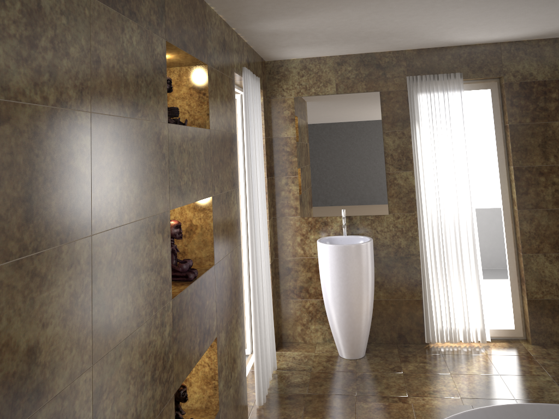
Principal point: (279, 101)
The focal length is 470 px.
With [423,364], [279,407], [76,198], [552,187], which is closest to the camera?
[76,198]

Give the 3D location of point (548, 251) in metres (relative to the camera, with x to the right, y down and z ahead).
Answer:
(2.20, 1.23, 3.86)

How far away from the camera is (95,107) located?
143 cm

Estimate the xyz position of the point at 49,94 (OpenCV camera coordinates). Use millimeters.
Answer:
(-593, -17, 1217)

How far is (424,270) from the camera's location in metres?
3.95

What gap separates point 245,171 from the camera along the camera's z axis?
4116mm

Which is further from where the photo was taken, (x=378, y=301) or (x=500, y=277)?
(x=500, y=277)

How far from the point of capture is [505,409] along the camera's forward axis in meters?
2.56

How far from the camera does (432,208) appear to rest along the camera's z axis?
4024 millimetres

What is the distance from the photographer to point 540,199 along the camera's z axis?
3.90 metres

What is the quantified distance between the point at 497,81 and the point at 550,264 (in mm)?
1565

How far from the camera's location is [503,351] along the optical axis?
3723 millimetres

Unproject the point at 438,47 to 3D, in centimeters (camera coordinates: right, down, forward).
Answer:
(140, -47, 416)

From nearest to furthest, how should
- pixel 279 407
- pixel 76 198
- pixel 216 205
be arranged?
pixel 76 198 → pixel 216 205 → pixel 279 407

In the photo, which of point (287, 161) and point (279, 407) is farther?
point (287, 161)

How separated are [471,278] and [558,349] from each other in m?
0.80

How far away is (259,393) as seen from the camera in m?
3.05

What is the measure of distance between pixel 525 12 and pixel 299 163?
7.09ft

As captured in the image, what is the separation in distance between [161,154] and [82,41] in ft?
2.12

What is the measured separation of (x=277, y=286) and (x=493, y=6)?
288 cm

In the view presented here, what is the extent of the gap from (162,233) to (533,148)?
10.9ft

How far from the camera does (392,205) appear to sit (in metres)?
4.09

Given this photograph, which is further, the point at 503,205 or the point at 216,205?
the point at 503,205
